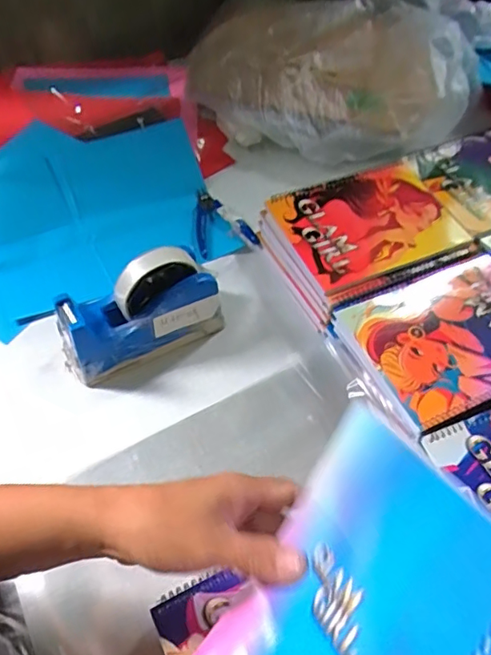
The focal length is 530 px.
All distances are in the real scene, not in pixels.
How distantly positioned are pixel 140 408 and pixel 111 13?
0.698 metres

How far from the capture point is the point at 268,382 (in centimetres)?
54.7

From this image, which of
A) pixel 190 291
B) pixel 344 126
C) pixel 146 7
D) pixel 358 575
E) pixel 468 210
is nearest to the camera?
pixel 358 575

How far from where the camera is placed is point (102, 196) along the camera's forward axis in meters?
0.668

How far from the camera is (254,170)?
74.2 centimetres

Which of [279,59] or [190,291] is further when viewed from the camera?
[279,59]

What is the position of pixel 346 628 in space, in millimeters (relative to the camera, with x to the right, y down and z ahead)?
(43, 127, 213)

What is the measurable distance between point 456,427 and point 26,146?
1.924 ft

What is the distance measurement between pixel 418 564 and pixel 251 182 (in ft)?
1.969

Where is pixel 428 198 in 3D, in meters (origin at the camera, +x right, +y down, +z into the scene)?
(0.220, -0.153, 0.643)

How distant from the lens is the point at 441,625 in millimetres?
186

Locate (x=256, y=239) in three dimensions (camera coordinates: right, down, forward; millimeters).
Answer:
(14, -105, 651)

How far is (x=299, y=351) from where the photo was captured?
1.846 ft

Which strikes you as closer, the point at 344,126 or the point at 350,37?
the point at 344,126

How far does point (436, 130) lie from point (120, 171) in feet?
1.364

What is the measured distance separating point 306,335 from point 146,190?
28.3cm

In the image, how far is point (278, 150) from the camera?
749 millimetres

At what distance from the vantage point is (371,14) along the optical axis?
788 mm

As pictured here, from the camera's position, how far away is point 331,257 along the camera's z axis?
583 millimetres

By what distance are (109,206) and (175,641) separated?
1.624 feet

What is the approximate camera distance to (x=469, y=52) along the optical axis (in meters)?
0.696

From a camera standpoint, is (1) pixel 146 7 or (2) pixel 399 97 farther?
(1) pixel 146 7

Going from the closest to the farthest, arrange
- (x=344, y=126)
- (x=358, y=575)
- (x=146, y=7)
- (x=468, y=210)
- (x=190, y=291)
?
(x=358, y=575)
(x=190, y=291)
(x=468, y=210)
(x=344, y=126)
(x=146, y=7)
